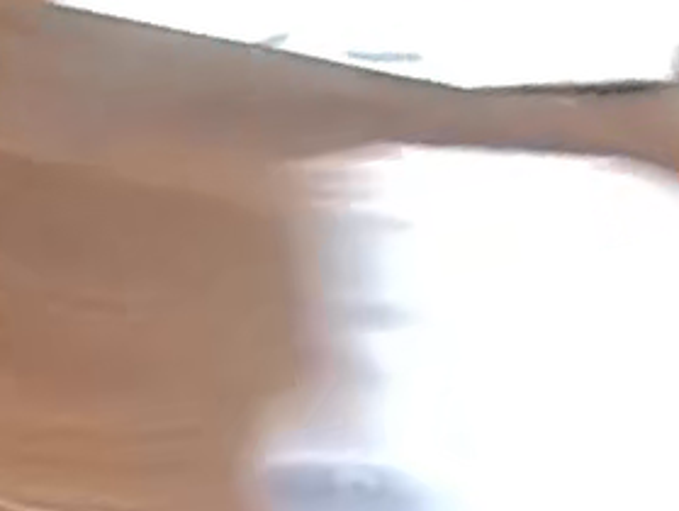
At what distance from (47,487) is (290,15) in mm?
532

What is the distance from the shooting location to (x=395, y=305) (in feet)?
0.741

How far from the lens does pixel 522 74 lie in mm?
833

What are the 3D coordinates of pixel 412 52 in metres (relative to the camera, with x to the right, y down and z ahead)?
(0.038, -0.107, 0.825)

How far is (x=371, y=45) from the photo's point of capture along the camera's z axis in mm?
822

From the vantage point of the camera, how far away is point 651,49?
0.856 meters

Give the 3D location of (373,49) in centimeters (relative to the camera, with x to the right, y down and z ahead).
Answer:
(1.8, -10.7, 81.9)

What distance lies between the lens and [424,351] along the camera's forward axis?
0.225 m

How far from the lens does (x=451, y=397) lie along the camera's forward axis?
224 millimetres

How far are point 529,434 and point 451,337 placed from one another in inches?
0.66

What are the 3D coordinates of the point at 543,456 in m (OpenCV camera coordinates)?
(0.027, 0.027, 0.219)

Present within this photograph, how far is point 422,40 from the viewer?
831 mm

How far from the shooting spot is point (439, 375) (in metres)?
0.224

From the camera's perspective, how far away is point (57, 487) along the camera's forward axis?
31.9 cm
